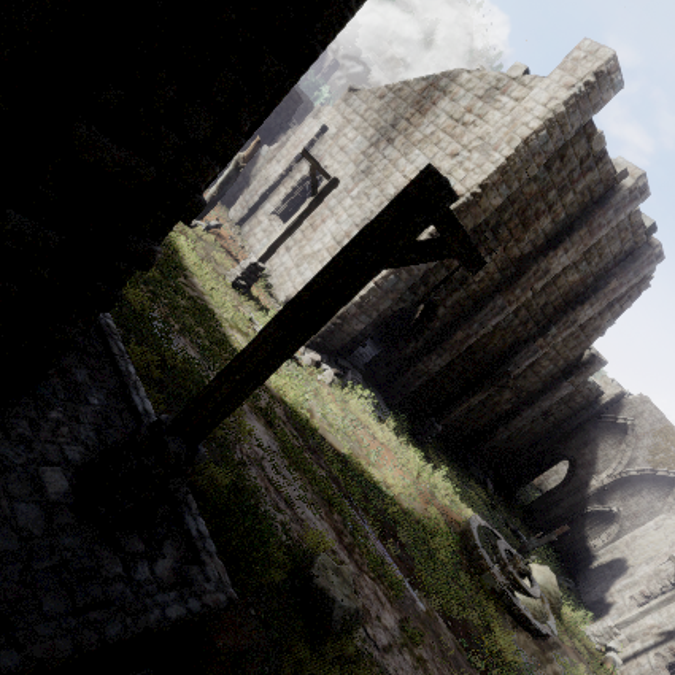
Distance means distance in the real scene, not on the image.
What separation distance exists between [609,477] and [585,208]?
18.4 meters

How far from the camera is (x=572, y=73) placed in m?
16.1

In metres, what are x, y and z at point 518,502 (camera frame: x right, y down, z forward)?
(11.79, 10.87, 32.76)

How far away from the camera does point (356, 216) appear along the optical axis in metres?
20.1

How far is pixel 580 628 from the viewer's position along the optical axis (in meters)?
19.9

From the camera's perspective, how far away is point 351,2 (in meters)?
4.58

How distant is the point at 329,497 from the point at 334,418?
12.4ft

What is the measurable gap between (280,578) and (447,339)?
1466cm

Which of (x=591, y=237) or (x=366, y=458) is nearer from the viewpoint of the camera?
(x=366, y=458)

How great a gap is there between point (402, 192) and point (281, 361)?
189cm

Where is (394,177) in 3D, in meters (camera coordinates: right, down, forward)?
(2.04, -5.76, 19.70)

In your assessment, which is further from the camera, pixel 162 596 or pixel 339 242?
pixel 339 242

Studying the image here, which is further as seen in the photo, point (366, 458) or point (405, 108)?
point (405, 108)

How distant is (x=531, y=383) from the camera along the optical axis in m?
26.4

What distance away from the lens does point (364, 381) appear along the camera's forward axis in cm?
2086

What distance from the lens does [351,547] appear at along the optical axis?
1027 centimetres

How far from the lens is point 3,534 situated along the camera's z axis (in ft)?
14.2

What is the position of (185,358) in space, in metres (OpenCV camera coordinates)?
(-3.30, 0.47, 10.81)

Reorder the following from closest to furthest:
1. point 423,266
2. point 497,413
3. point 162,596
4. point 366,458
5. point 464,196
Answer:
1. point 162,596
2. point 366,458
3. point 464,196
4. point 423,266
5. point 497,413

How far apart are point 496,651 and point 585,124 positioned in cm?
1563

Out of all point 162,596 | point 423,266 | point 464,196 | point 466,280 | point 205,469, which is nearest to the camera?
point 162,596

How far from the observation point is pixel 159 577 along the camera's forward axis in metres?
5.26

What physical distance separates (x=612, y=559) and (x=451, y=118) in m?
26.2
